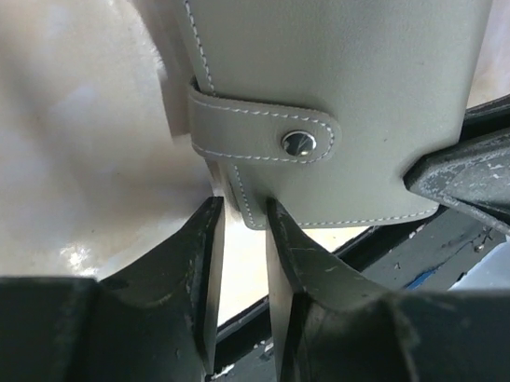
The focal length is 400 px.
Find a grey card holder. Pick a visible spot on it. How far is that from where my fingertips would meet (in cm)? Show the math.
Where the fingertips would meet: pixel (241, 211), depth ~ 14.9 cm
Grey card holder: pixel (332, 23), depth ~ 10.5 cm
Ahead = object depth - fingertip depth = 10.5 - 14.9 = -4.4 cm
Right of the fingertips ~ 2.4 cm
Down from the fingertips ~ -5.5 cm
Total distance = sqrt(ahead**2 + right**2 + down**2) = sqrt((-4.4)**2 + 2.4**2 + (-5.5)**2) = 7.4 cm
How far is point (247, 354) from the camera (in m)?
0.22
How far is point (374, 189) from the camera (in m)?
0.14
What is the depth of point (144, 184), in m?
0.13
